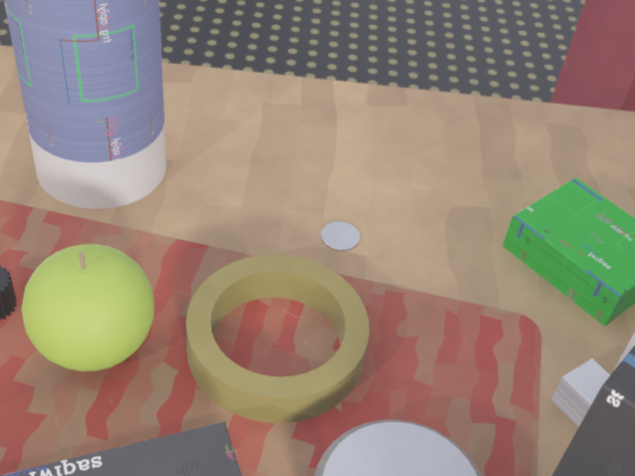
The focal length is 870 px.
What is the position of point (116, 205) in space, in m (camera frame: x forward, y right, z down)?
(0.575, -0.133, -0.021)

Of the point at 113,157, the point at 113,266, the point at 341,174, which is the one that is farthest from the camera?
the point at 341,174

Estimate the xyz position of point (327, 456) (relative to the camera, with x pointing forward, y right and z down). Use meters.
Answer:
(0.421, 0.005, 0.106)

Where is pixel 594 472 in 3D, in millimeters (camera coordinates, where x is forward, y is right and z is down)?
(334, 106, 90)

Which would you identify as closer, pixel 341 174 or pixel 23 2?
pixel 23 2

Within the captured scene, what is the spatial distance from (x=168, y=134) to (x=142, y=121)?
90 millimetres

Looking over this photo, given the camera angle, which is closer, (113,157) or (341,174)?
(113,157)

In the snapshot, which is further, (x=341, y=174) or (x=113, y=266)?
(x=341, y=174)

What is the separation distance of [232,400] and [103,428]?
0.228 ft

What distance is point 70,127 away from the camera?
0.53 meters

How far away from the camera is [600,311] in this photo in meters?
0.54

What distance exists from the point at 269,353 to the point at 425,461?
12.1 cm

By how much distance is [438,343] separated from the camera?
520 millimetres

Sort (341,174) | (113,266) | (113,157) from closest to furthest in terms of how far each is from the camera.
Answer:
(113,266), (113,157), (341,174)

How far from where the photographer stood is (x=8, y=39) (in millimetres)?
1929

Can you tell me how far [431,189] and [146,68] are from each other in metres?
0.22

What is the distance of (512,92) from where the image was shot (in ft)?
6.44

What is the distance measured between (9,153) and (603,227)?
15.88 inches

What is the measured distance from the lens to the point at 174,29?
2.02m

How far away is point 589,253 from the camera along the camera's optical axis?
0.54m

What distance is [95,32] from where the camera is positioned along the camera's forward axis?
0.48m

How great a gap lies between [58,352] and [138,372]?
53 millimetres

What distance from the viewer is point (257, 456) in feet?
1.50
